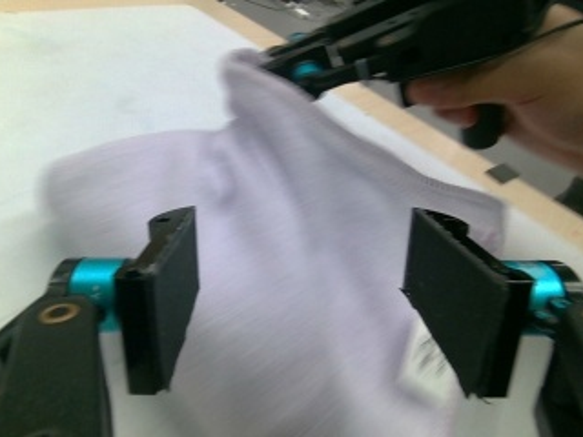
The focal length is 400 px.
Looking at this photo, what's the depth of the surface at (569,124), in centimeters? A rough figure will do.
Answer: 21
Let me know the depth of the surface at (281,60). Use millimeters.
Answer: 204
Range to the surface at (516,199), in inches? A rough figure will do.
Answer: 15
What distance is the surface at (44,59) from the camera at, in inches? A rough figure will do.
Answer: 11
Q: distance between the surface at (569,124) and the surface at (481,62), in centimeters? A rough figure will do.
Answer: 6
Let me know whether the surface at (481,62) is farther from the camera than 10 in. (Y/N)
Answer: N
